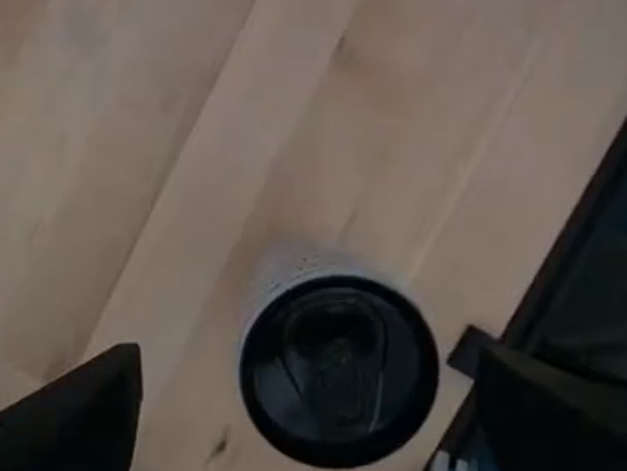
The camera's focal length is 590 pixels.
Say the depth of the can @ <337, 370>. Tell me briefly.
166 millimeters, roughly.
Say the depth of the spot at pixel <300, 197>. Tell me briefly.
313 millimeters, roughly.
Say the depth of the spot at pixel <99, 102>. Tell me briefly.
299 millimeters, roughly.
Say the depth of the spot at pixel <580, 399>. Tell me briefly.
83 millimeters, roughly.
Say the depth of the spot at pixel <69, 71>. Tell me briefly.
297 millimeters, roughly.
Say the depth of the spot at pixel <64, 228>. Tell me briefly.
302 millimeters, roughly.
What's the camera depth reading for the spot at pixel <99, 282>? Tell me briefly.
Roughly 305 millimeters from the viewpoint.
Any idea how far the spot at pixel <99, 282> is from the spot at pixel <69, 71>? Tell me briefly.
Approximately 110 millimeters.
